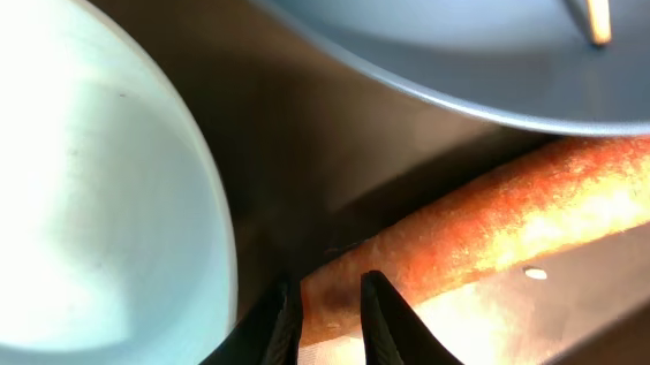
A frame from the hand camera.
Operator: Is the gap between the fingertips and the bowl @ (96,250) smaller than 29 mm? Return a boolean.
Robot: False
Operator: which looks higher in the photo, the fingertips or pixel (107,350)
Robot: The fingertips
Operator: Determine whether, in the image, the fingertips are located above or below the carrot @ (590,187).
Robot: Below
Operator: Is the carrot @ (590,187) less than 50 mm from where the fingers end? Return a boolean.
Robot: False
